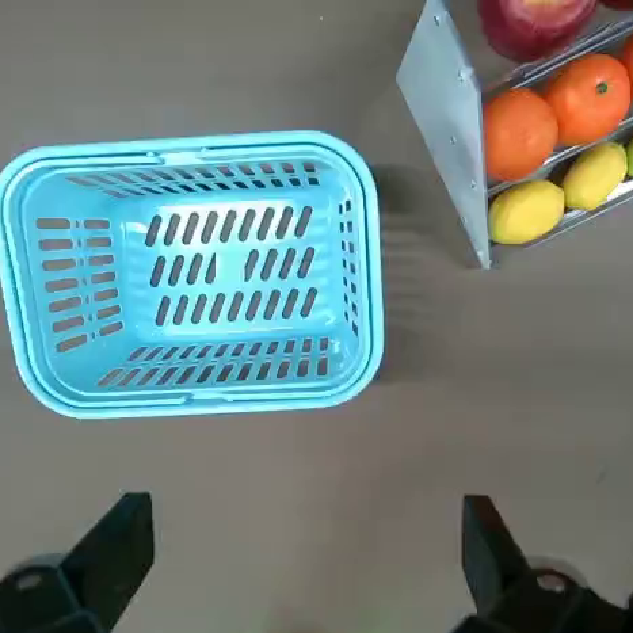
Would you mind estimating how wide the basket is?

The basket is roughly 23.0 cm across.

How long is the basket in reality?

Along its longest axis, the basket measures 32.3 cm.

